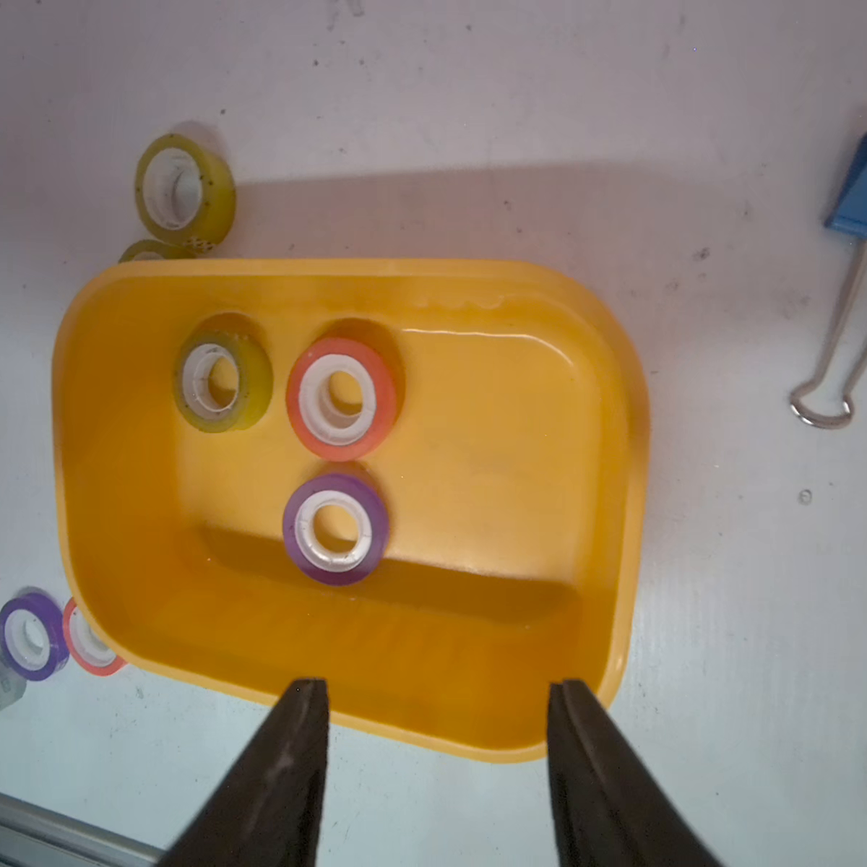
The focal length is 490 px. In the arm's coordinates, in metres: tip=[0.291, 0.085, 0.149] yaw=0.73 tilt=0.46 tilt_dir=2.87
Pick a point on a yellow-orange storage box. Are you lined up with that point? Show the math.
Yellow-orange storage box: pixel (114, 525)
Going straight down, the gripper lands at: (528, 523)
Offset right in the image ≈ -0.201 m
Offset up in the image ≈ -0.007 m
Image right, in the arm's axes = (cos(yaw), sin(yaw)) = (cos(0.73), sin(0.73)) = (0.745, 0.667)
Image up, in the arm's axes = (-sin(yaw), cos(yaw)) = (-0.667, 0.745)
Move = offset right * image right + offset up * image up = -0.201 * (0.745, 0.667) + (-0.007) * (-0.667, 0.745) = (-0.145, -0.139) m
New position = tip + move = (0.291, 0.085) + (-0.145, -0.139) = (0.146, -0.054) m
Distance to move = sqrt((-0.145)^2 + (-0.139)^2) = 0.201 m
Lined up (within 0.02 m)? 0.201 >= 0.02, so no
